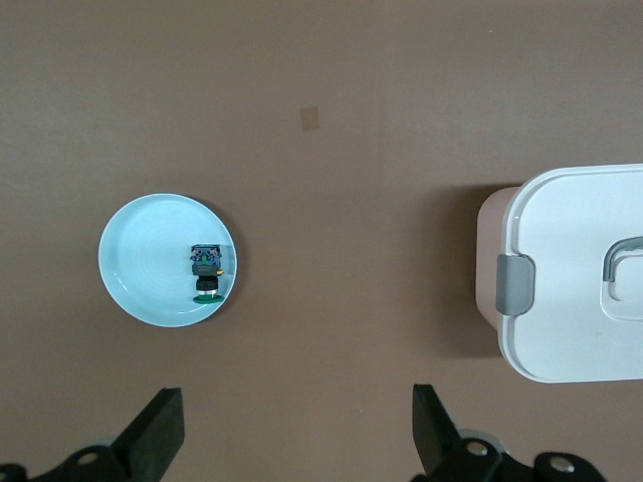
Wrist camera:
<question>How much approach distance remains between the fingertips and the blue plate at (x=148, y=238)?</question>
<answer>14.6 in.</answer>
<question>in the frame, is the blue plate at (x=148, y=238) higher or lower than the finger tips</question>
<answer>Higher.</answer>
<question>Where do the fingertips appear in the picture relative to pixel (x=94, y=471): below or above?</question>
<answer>Above.</answer>
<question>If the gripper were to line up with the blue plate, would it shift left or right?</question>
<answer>Left.</answer>
